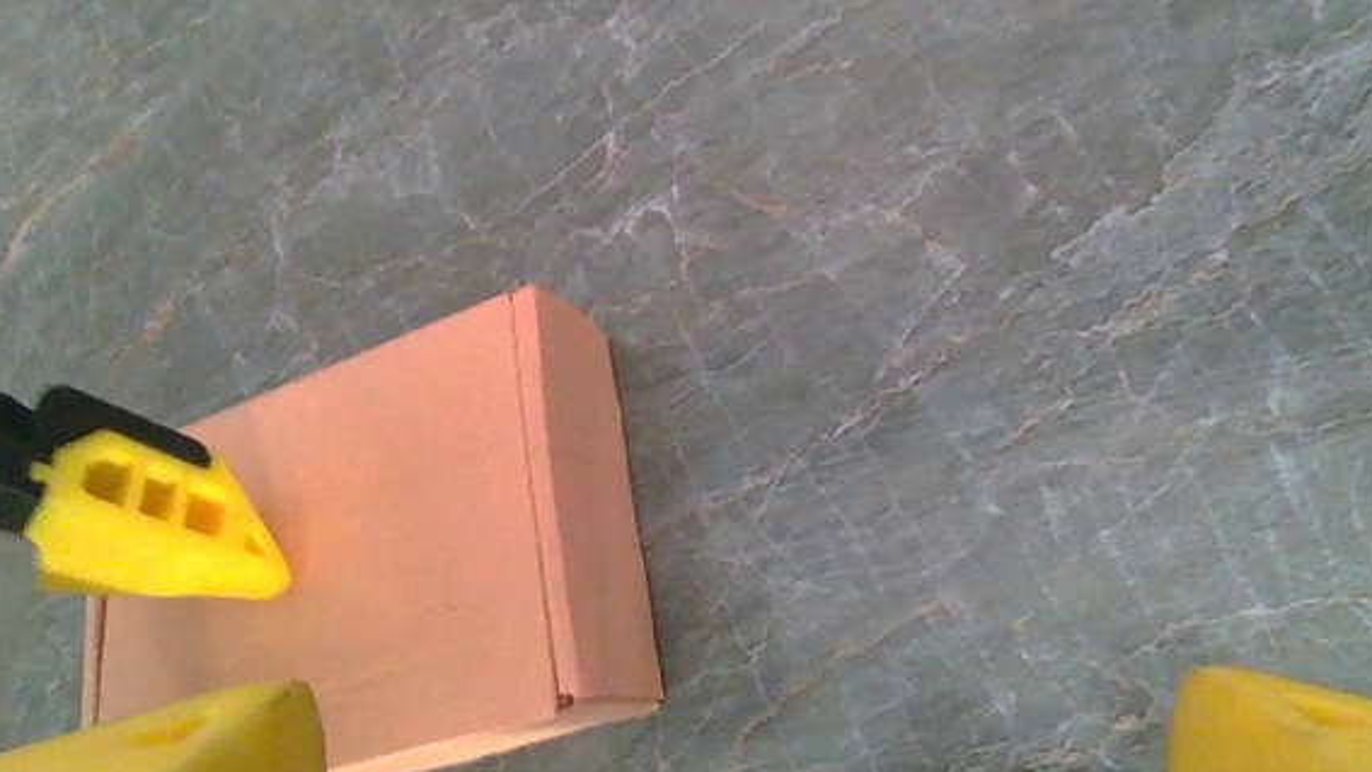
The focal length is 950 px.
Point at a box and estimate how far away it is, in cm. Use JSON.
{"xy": [441, 487], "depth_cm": 22.4}
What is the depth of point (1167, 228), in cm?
22.0
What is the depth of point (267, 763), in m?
0.08
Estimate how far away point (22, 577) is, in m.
0.34
